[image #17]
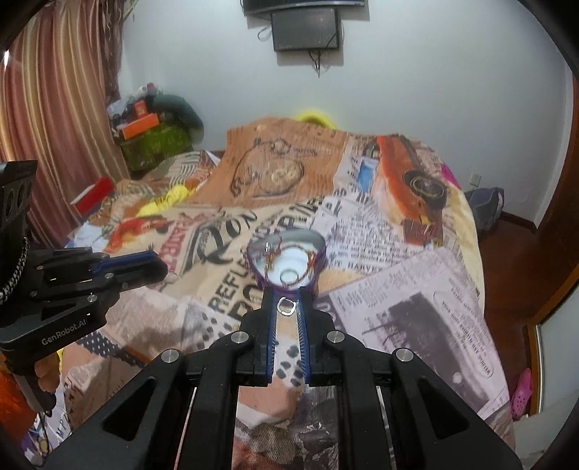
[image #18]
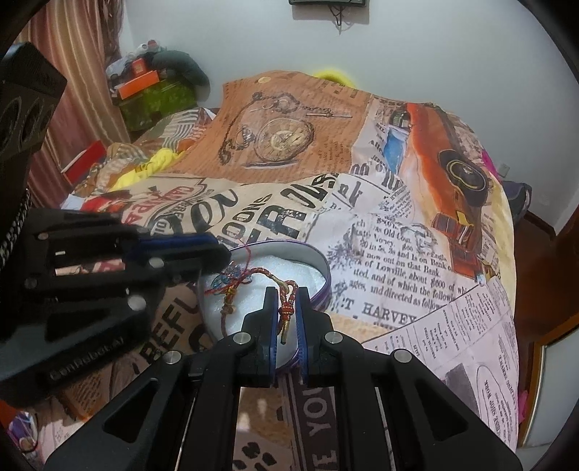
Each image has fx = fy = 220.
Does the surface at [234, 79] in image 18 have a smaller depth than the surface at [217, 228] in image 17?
Nope

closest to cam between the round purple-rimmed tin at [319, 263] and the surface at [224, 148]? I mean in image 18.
The round purple-rimmed tin at [319, 263]

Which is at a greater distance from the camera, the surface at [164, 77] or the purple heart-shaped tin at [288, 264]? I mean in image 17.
The surface at [164, 77]

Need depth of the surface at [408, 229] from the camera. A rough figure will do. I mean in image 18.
~0.21 meters

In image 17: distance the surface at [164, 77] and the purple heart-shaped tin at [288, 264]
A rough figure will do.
~1.99 meters

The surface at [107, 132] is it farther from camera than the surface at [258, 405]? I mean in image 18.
Yep

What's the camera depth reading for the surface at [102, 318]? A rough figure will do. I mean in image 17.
~0.09 meters

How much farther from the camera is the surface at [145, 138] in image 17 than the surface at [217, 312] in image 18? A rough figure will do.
1.10 meters

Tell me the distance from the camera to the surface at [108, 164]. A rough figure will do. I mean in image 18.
~0.69 meters

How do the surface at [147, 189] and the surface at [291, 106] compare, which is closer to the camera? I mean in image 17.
The surface at [147, 189]

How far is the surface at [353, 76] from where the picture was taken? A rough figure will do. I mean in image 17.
~1.02 meters

